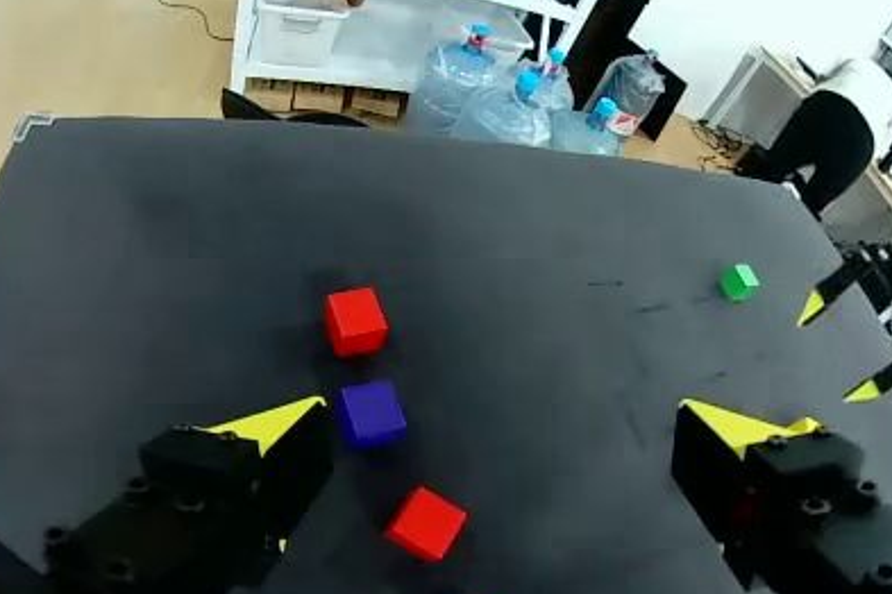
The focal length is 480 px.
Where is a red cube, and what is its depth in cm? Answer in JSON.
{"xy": [355, 323], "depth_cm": 27.2}
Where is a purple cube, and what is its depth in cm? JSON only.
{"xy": [371, 416], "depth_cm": 23.7}
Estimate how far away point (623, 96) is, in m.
2.095
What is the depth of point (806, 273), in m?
0.640
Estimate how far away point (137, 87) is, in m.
1.297
